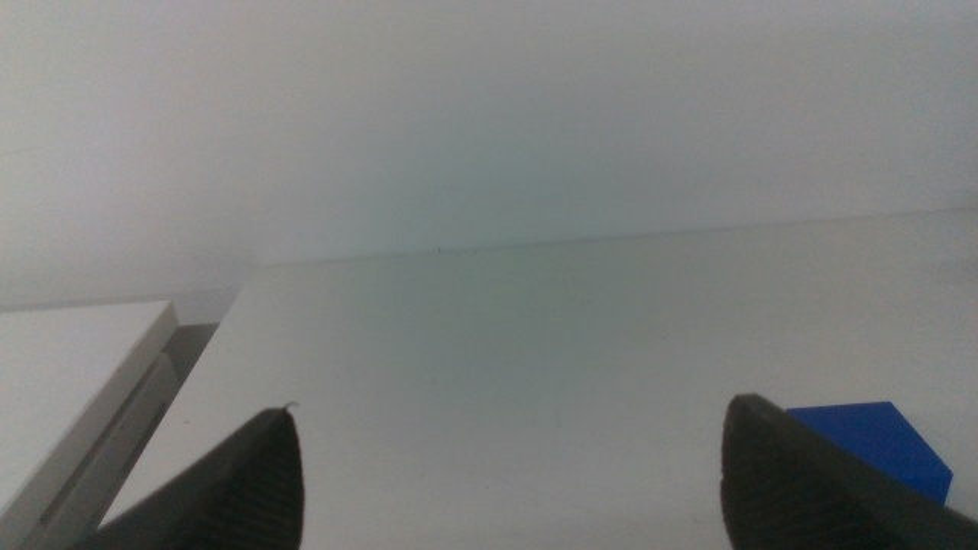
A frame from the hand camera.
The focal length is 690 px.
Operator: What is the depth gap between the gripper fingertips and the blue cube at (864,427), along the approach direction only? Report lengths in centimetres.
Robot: 16.3
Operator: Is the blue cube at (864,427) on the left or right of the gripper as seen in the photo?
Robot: right
